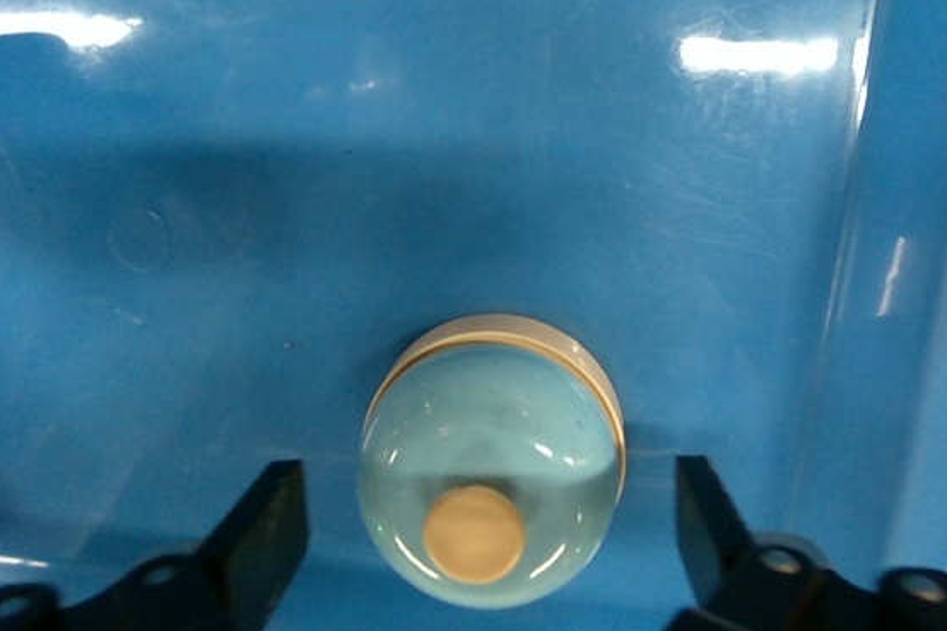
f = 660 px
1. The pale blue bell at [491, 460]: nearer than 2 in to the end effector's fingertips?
yes
